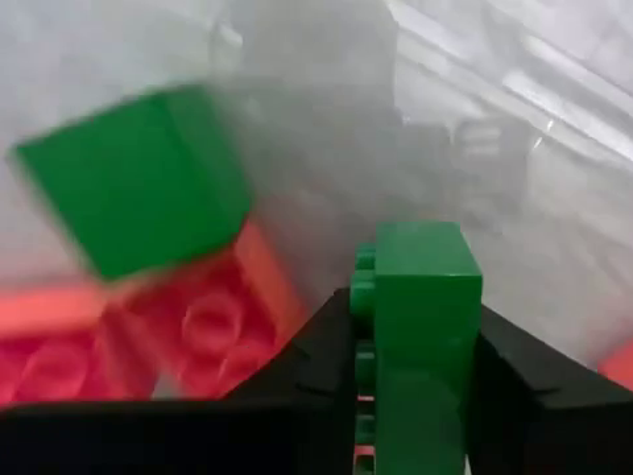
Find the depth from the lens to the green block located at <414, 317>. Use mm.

80 mm

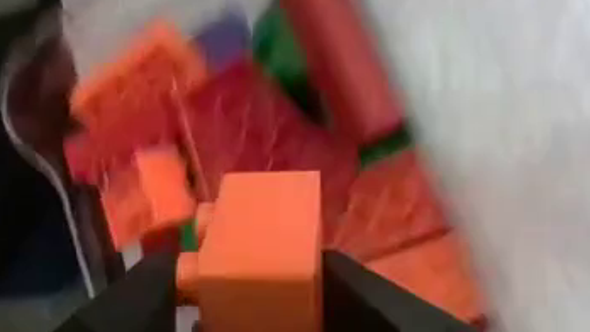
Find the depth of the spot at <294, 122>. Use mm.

218 mm

